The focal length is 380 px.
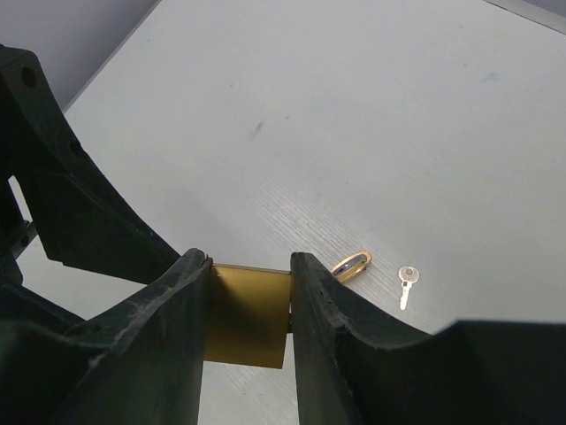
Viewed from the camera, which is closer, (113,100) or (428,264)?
(428,264)

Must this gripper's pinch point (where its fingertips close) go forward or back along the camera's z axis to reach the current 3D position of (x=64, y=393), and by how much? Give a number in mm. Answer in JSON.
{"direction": "back", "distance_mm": 109}

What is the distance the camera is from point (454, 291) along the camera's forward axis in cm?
37.8

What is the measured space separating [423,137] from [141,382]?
0.413 m

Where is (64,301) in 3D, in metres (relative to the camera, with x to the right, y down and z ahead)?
(-0.279, 0.113, 0.465)

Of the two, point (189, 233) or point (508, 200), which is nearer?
point (508, 200)

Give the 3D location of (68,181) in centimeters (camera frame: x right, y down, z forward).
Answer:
(-8.6, -1.3, 14.6)

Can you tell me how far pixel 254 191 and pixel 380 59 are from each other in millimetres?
213

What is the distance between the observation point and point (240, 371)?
401mm

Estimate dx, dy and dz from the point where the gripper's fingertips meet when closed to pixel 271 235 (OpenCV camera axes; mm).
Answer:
(-1, 8, 281)

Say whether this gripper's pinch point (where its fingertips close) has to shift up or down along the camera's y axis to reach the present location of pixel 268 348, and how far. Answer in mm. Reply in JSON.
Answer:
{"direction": "down", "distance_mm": 33}

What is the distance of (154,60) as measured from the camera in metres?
0.526

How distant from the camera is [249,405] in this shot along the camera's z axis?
391 mm

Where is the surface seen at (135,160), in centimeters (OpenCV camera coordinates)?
(-19.6, -6.9, 49.3)

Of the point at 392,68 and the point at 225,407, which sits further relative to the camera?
the point at 392,68

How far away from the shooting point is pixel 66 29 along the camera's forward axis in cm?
51.3

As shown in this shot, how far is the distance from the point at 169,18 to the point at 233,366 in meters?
0.478

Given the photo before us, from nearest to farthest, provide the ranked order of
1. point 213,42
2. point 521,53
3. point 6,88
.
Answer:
1. point 6,88
2. point 521,53
3. point 213,42

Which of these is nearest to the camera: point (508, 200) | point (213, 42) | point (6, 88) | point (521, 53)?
point (6, 88)

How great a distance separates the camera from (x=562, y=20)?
1.371ft

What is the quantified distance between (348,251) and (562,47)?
306 millimetres

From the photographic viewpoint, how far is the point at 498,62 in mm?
421

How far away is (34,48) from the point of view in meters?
0.494

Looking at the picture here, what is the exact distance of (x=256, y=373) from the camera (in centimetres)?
39.7

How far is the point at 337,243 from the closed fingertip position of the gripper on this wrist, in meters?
0.273

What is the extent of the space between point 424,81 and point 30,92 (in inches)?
15.87

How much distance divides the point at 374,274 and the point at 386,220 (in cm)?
5.9
